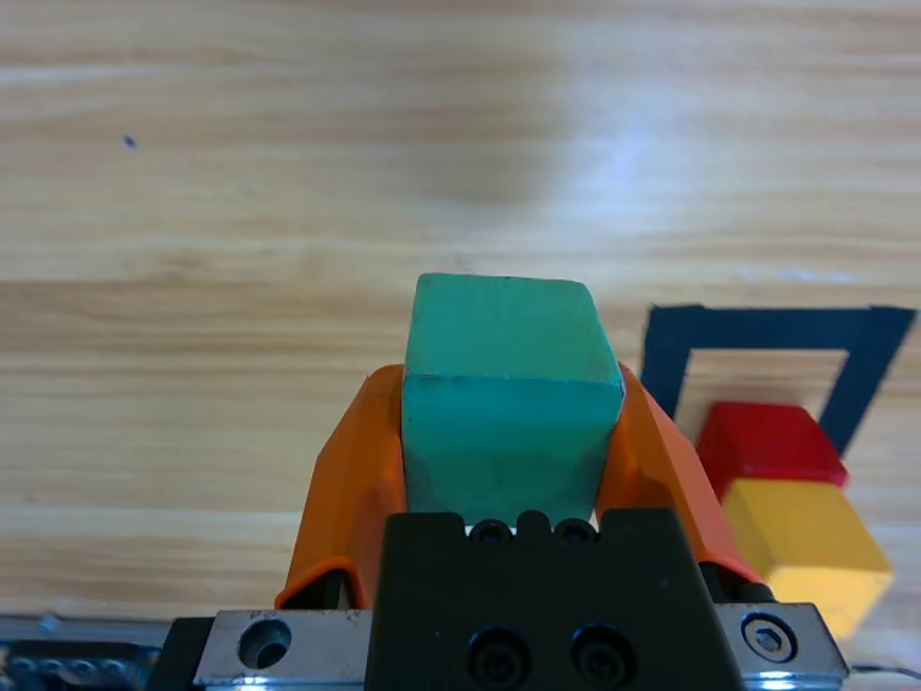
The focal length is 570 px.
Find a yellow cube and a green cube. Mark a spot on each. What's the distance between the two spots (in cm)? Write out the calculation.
Yellow cube: at (806, 544), depth ≈ 18.9 cm
Green cube: at (500, 396), depth ≈ 10.6 cm
Offset in the image plane ≈ 12.4 cm
Depth offset = 18.9 - 10.6 = 8.3 cm
Total distance = √(offset in the image plane² + depth offset²) = √(12.4² + 8.3²) = 14.9 cm
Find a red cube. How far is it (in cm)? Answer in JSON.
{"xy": [766, 442], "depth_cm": 22.5}
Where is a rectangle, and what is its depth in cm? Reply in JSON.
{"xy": [675, 353], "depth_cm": 23.3}
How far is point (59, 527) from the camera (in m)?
0.321
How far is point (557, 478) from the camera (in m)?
0.116
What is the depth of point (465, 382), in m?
0.105
